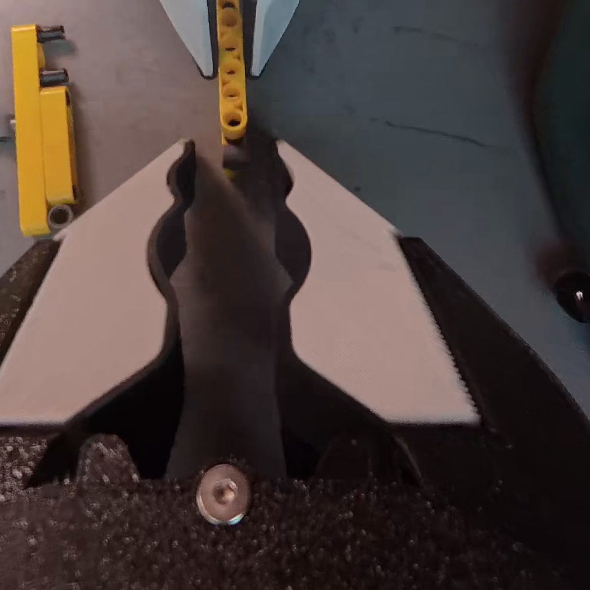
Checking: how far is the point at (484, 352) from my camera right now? 8.1 cm
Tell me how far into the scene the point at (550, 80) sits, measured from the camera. 15.6 cm
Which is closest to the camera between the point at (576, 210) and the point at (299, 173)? the point at (299, 173)
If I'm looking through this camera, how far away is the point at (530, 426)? 7.3 cm
